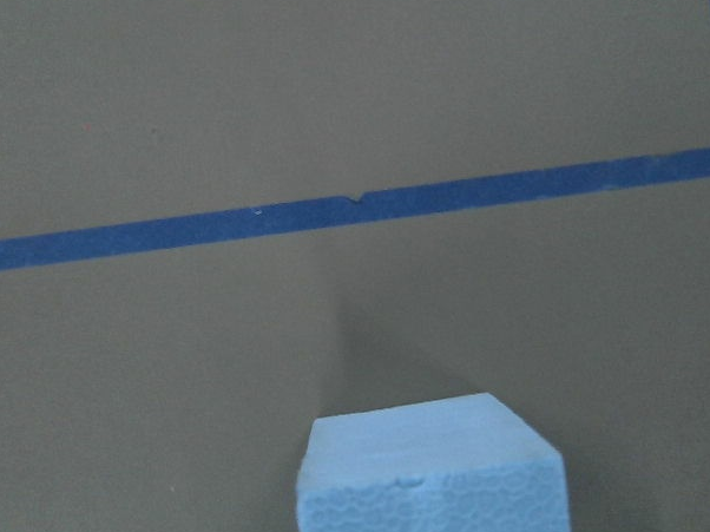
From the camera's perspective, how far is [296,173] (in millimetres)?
168

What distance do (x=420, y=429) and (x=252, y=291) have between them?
0.214 feet

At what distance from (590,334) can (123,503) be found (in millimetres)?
154

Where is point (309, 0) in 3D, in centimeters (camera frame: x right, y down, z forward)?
(-1.4, -8.1, 16.7)

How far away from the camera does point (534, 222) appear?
169 mm

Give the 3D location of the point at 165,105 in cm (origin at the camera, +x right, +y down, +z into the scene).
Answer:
(-5.8, -4.9, 16.9)

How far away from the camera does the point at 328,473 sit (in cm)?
11.8

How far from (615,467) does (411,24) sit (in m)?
0.150

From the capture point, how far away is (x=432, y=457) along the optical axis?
11.9cm

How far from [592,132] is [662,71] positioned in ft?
0.097

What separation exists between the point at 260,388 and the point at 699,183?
0.493 ft

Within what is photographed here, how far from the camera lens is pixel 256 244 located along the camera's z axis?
6.63 inches

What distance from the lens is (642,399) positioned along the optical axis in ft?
0.551

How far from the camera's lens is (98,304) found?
0.169 meters

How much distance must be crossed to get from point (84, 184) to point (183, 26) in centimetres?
5.7

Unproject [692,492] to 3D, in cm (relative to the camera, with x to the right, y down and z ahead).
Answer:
(10.5, 7.0, 16.9)

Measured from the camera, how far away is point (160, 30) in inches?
6.62

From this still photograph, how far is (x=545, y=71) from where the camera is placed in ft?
0.554
